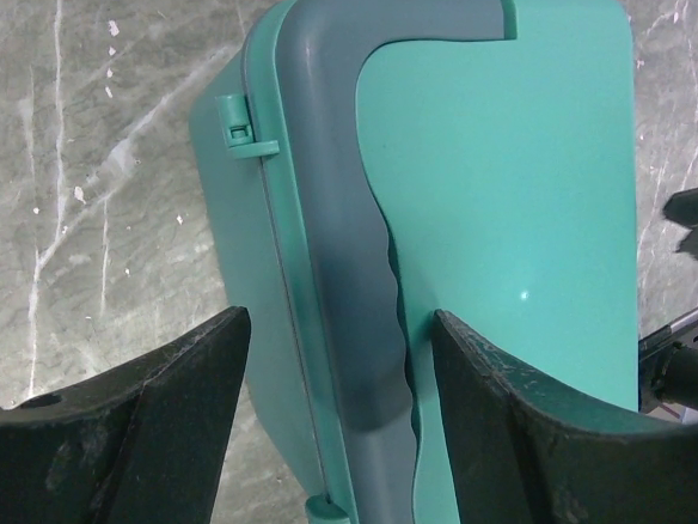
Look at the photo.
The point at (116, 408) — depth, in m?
0.071 meters

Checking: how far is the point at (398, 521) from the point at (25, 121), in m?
0.234 meters

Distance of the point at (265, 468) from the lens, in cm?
29.9 centimeters

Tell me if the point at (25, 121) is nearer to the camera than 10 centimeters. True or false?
false

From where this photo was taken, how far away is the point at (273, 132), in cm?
12.2 centimeters

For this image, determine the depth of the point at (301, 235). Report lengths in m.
0.128 meters

